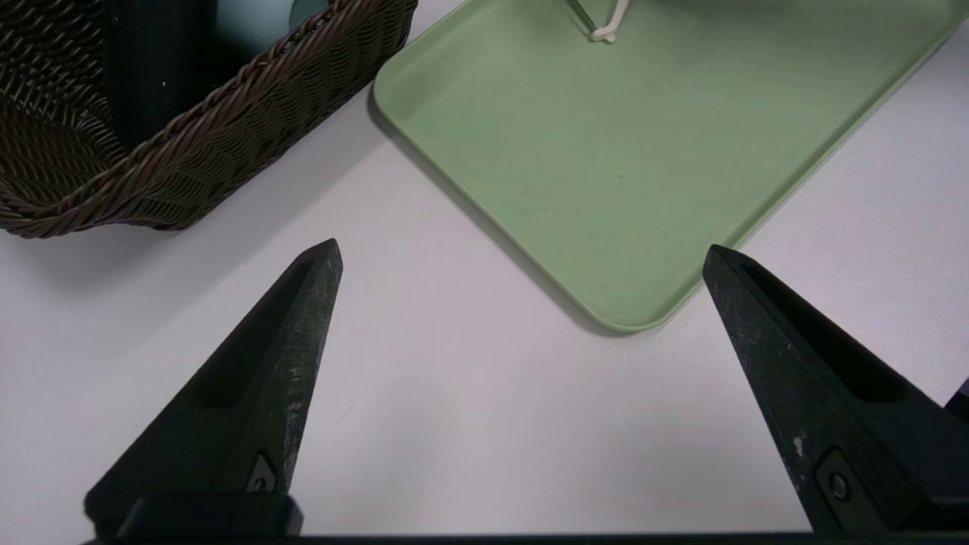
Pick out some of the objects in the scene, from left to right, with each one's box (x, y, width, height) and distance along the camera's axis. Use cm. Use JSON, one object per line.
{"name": "brown wicker basket", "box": [0, 0, 417, 238], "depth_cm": 30.1}
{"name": "black cylindrical container", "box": [103, 0, 114, 148], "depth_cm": 27.6}
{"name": "green tray", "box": [375, 0, 594, 332], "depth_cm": 33.1}
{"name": "white plastic utensil", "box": [590, 0, 41, 43], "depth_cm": 35.9}

